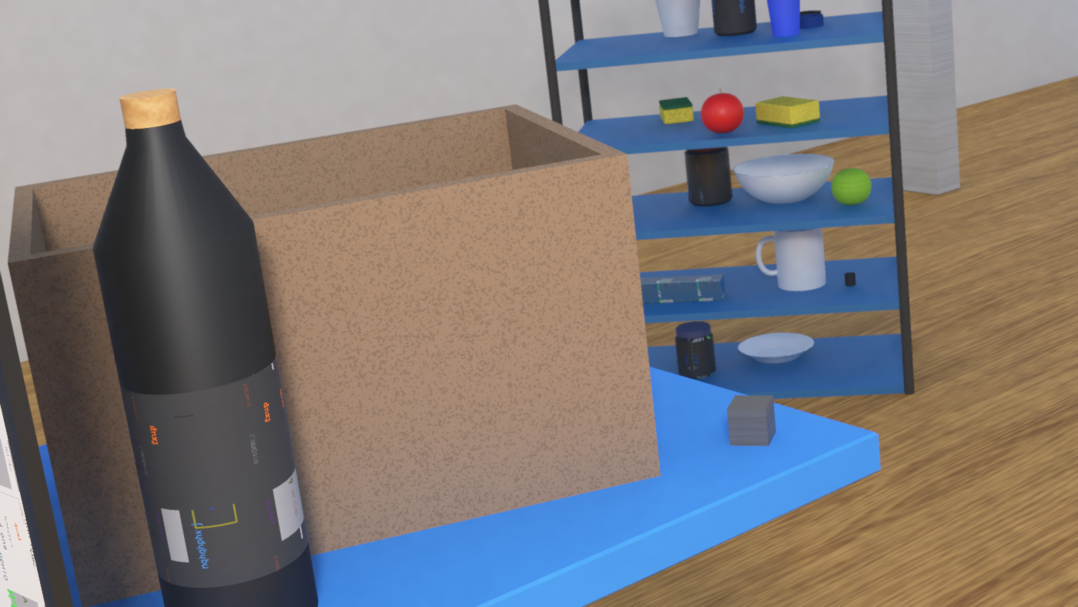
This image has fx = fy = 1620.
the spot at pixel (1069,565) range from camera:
2.20 meters.
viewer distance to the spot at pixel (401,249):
1.00 meters.
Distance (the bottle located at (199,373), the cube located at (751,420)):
0.41 meters.
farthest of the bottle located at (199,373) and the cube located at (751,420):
The cube.
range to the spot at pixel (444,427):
1.03 meters.
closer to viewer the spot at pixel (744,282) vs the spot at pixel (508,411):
The spot at pixel (508,411).
